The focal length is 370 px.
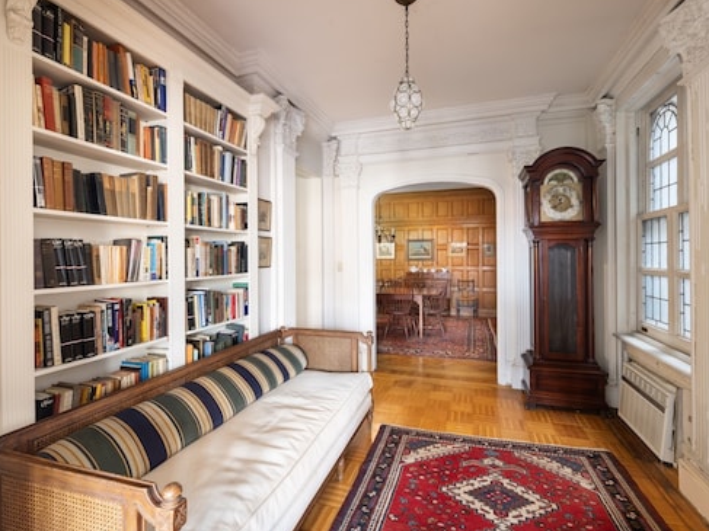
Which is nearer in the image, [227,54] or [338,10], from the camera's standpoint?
[338,10]

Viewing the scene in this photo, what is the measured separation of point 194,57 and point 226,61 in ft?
2.26

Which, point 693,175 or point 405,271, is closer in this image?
point 693,175

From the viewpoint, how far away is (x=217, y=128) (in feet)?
8.75

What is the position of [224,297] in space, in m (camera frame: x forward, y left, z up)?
(2.76, 0.96, -0.24)

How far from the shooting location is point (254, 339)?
2.90 meters

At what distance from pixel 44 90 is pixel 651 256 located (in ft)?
14.0

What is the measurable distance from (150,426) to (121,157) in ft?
4.45

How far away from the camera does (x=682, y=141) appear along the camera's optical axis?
2.58 m

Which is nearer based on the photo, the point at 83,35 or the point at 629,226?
the point at 83,35

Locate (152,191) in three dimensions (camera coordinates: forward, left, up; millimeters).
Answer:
(2119, 1155, 427)

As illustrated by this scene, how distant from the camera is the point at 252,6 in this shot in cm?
239

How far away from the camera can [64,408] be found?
1704mm

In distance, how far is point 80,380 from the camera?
193cm

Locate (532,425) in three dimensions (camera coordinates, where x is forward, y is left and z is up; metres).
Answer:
(3.13, -1.52, -1.36)

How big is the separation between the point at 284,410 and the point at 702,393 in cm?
237

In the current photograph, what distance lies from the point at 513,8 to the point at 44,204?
2.92 meters

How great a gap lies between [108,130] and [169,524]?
1.78 meters

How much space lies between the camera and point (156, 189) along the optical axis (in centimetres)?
214

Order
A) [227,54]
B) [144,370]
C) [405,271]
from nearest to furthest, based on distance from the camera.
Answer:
[144,370], [227,54], [405,271]

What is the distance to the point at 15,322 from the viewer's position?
1.43 metres

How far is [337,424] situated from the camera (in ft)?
7.27

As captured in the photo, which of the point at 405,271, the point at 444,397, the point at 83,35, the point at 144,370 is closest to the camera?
the point at 83,35
